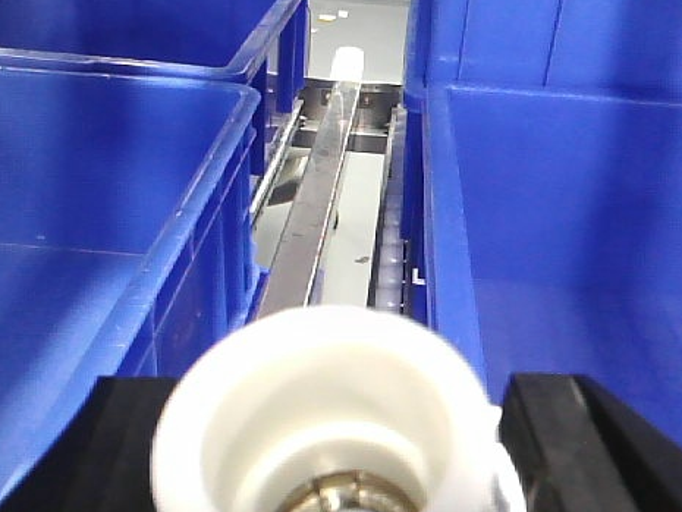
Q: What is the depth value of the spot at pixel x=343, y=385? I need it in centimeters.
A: 10.9 centimeters, roughly.
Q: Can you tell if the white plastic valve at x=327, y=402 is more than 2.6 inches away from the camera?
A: yes
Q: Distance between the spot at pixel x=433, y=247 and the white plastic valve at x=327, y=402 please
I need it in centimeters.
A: They're about 24.5 centimeters apart.
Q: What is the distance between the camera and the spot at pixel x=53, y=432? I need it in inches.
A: That's 9.7 inches.
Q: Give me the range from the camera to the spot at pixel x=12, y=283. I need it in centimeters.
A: 57.6 centimeters or so.
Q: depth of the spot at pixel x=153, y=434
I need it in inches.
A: The camera is 3.8 inches from the spot at pixel x=153, y=434.
